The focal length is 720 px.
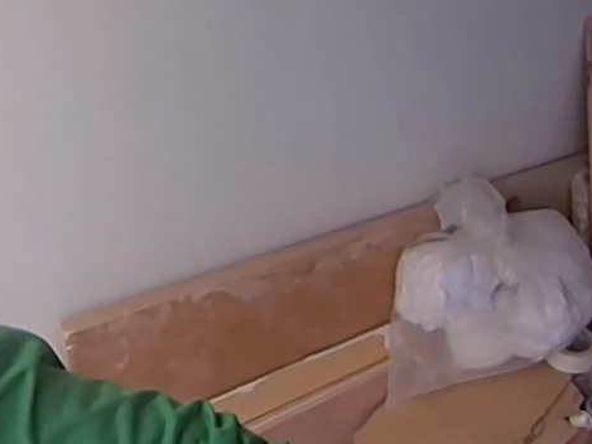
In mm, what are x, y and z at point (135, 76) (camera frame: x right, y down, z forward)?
(-271, -247, 1237)

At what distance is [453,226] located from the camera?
1.582 m

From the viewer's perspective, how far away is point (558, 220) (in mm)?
1633

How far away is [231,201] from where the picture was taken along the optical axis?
1.353 meters

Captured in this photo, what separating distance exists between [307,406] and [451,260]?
0.438 m

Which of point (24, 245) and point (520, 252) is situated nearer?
point (24, 245)

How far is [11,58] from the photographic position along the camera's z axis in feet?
3.787

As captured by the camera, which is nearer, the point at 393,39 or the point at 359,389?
the point at 393,39

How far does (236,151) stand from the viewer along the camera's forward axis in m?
1.323

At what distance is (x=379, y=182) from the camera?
4.946 ft

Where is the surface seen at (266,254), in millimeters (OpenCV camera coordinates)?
(-57, 64, 1429)

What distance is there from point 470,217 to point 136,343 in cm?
75.3

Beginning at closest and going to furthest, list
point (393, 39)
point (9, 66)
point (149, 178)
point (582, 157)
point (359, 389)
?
point (9, 66) < point (149, 178) < point (393, 39) < point (359, 389) < point (582, 157)

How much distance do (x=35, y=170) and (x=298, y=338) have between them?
25.06 inches

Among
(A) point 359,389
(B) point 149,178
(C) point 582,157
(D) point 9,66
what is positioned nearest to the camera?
(D) point 9,66

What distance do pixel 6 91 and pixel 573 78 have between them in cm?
126.5

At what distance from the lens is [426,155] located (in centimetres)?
153.0

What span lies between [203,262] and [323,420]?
0.468 meters

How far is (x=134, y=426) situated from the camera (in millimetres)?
403

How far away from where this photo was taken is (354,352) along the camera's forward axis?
1623mm

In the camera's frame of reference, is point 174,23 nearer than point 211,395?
Yes

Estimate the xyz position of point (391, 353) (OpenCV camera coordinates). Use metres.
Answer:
(0.221, 0.304, 1.658)

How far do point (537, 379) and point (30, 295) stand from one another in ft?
3.483
